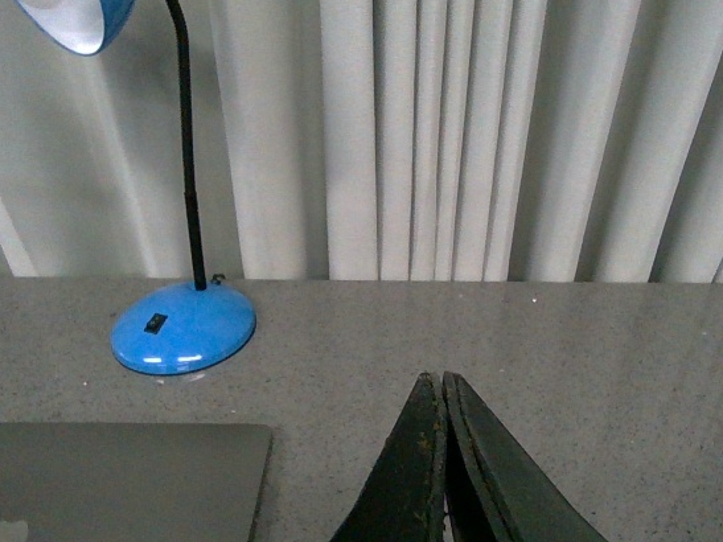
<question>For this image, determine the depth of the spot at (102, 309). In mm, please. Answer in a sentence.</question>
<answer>The depth is 584 millimetres.</answer>
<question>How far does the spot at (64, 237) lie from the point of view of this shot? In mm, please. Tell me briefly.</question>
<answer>639 millimetres, roughly.</answer>
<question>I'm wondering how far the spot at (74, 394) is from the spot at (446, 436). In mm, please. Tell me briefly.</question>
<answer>Estimated: 474 millimetres.</answer>
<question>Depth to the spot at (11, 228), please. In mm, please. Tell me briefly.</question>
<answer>Roughly 606 millimetres.</answer>
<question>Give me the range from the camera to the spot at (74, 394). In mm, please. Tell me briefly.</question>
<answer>Estimated at 469 millimetres.</answer>
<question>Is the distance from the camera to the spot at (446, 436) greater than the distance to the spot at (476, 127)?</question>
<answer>no</answer>
